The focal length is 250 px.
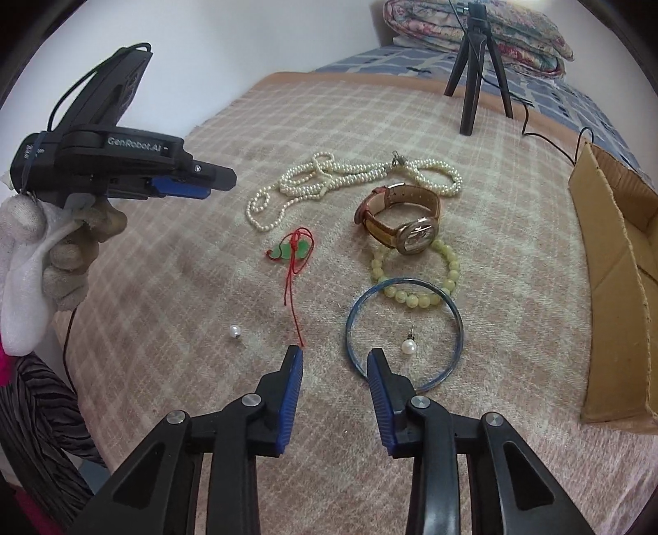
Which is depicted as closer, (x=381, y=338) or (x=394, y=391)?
(x=394, y=391)

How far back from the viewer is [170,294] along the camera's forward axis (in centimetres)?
19.7

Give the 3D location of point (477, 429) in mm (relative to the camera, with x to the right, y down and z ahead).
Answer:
(48, 47, 63)

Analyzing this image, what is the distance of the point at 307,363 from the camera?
0.147 metres

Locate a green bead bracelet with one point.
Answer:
(411,297)

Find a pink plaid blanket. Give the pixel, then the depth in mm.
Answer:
[507, 370], 118 mm

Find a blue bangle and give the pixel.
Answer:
(350, 325)

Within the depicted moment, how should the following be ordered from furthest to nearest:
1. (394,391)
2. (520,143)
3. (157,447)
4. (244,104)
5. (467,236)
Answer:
(244,104), (520,143), (467,236), (394,391), (157,447)

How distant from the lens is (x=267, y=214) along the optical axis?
21.4 cm

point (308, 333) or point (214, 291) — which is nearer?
point (308, 333)

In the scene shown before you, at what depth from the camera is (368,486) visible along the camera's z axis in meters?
0.106

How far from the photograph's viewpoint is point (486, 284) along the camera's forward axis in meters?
0.146

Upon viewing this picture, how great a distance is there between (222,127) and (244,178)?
0.710 ft

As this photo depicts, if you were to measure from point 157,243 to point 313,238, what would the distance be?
0.617ft

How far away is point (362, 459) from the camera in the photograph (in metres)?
0.114

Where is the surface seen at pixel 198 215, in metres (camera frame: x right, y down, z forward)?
(-0.142, -0.076, 0.238)

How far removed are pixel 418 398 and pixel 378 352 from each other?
1.25 inches

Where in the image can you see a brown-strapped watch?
[401,218]

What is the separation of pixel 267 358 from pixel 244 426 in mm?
93

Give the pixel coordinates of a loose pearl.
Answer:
(235, 330)

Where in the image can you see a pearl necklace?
(350,177)

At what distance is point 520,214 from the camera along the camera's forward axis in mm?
167

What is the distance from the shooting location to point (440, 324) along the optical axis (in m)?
0.142
